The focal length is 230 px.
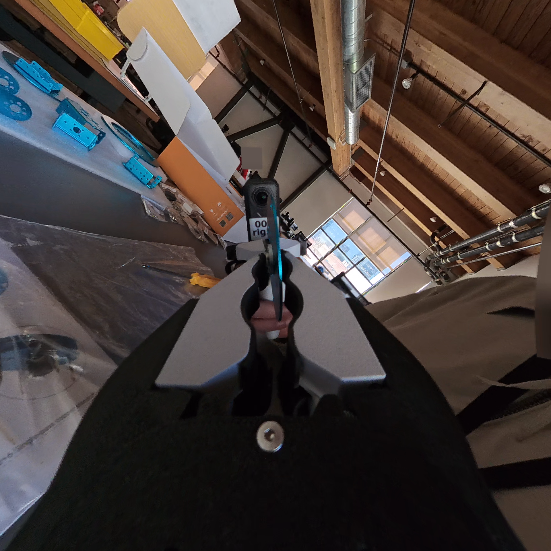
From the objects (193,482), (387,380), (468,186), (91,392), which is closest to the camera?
(193,482)

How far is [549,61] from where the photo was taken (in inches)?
78.39

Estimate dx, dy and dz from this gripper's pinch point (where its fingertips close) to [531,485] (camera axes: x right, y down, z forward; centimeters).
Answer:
(16.7, 15.2, -0.2)

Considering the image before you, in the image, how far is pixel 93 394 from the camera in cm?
14.1

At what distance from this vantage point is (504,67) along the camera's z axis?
83.56 inches

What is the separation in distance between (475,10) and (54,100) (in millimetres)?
3572

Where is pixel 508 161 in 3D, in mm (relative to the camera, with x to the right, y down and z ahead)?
(2951, -1442, 2930)

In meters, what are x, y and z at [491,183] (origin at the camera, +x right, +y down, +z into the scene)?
(2.896, -1.233, 3.100)

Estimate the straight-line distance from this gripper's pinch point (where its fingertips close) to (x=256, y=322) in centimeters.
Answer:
14.5

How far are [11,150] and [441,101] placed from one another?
14.319ft

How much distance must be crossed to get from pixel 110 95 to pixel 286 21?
4.999 metres

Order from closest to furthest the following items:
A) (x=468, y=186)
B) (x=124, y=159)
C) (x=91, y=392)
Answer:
(x=91, y=392) < (x=124, y=159) < (x=468, y=186)

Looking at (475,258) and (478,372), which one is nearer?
(478,372)

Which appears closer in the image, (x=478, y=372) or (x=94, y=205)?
(x=478, y=372)

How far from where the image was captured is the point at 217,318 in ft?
0.279

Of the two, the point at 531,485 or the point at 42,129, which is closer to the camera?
the point at 531,485

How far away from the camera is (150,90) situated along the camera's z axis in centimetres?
62.0

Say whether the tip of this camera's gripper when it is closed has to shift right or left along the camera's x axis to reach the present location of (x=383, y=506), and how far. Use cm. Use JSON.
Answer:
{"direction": "right", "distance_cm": 1.9}

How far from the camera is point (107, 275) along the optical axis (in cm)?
21.4

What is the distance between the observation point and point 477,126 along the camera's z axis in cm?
291.6

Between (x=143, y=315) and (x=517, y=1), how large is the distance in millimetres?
3525

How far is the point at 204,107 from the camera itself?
0.911 meters

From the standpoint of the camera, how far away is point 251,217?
0.996ft

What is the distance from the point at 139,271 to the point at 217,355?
227 millimetres

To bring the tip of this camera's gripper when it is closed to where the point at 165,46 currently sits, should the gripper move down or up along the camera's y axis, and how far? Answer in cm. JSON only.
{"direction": "up", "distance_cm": 101.3}

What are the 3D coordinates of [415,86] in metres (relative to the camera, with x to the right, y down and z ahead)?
(1.960, -2.649, 3.246)

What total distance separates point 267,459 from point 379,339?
5.0cm
